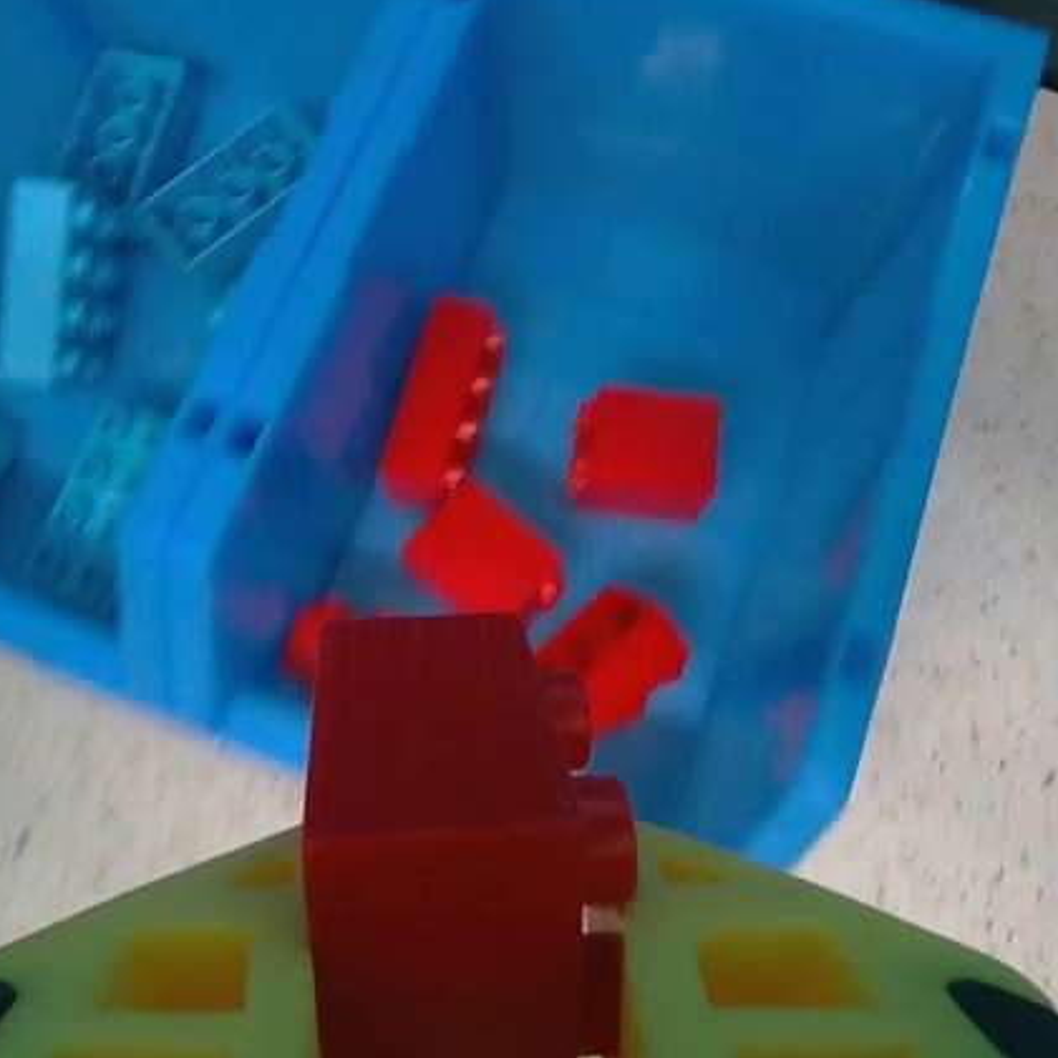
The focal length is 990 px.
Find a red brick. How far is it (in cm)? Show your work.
Location: (457, 862)
Edge pixels: (303, 857), (636, 857)
Size in the image = 636 - 303 = 333 px
Real size ≈ 2.4 cm
Depth = focal length × real size / size in the image = 990 × 2.4 / 333 = 7.1 cm
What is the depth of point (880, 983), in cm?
6.2
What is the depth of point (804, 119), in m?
0.286
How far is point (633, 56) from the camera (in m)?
0.290
